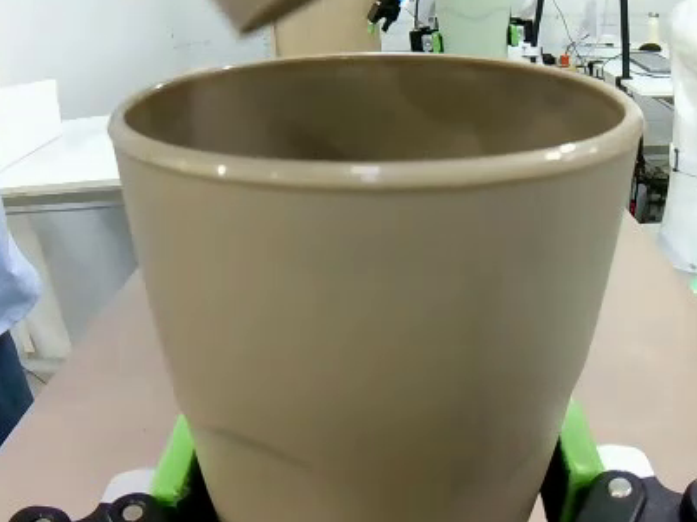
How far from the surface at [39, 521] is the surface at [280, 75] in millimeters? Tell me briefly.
I get 91 mm.
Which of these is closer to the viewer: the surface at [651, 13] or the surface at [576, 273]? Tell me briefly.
Closer: the surface at [576, 273]
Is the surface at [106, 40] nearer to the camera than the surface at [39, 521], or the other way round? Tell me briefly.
Going with the surface at [39, 521].
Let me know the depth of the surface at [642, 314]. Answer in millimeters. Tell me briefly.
It's roughly 538 mm from the lens.
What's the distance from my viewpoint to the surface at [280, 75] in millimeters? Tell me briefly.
Its depth is about 114 mm.
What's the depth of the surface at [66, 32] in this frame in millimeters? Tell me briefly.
It's roughly 2076 mm from the lens.
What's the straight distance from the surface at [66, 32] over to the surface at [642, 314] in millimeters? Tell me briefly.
The distance is about 2218 mm.
